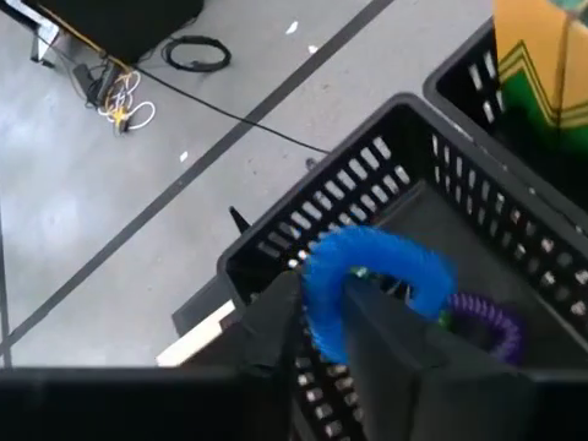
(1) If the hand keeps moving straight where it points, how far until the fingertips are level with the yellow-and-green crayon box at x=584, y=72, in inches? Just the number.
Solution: 0.6
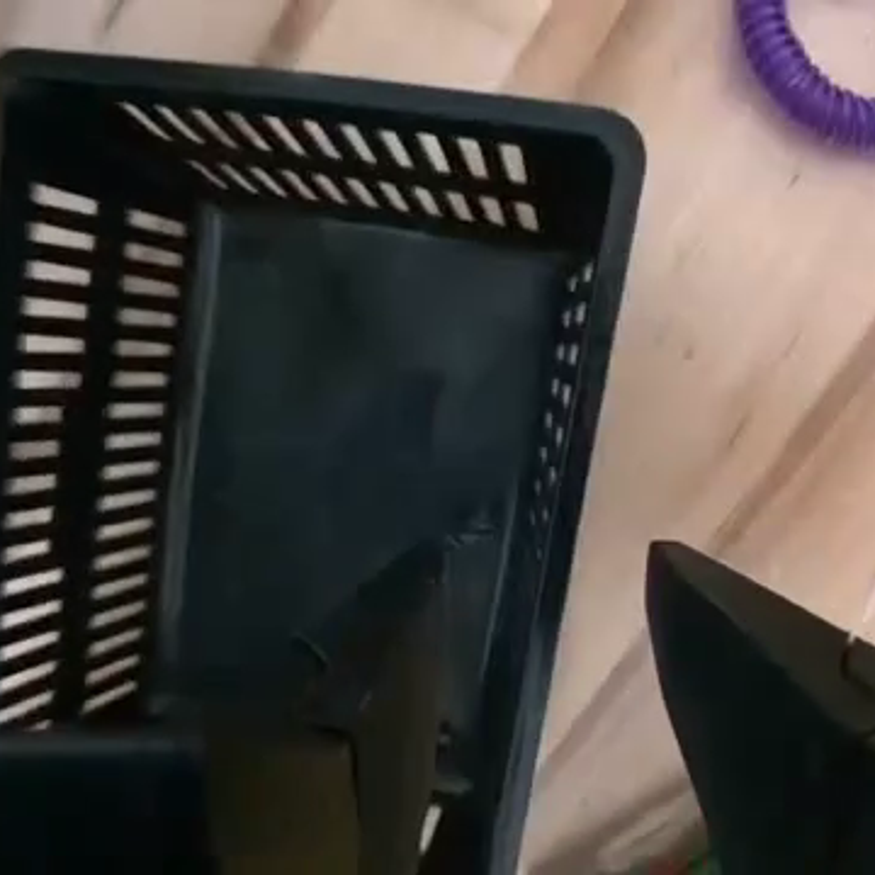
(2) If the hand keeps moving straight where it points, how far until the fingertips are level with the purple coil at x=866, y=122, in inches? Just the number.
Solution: 2.6
